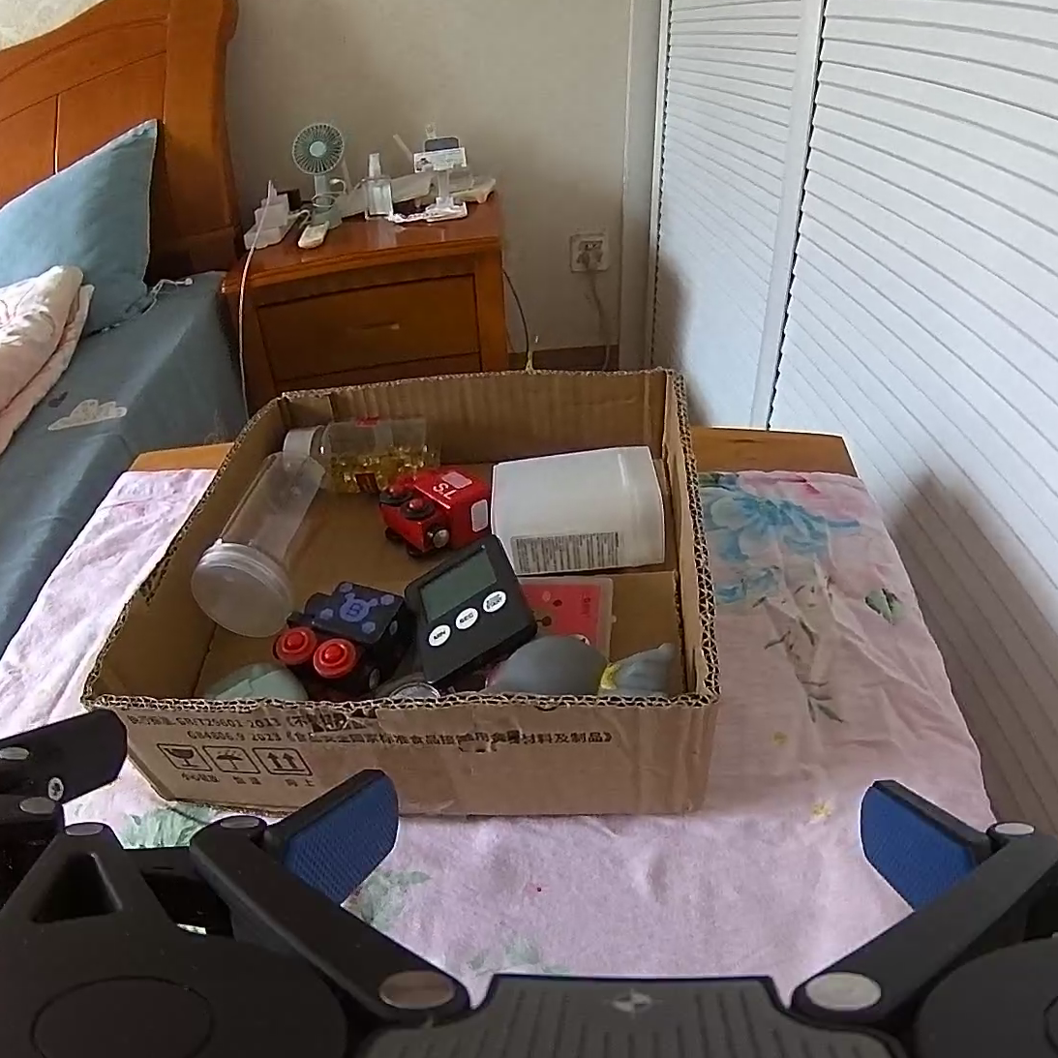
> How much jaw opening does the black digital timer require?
About 5 cm
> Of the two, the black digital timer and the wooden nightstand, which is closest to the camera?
The black digital timer
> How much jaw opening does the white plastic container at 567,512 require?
About 8 cm
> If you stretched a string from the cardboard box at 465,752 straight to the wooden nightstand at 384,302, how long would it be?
About 105 cm
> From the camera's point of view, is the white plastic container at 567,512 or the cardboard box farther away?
The white plastic container
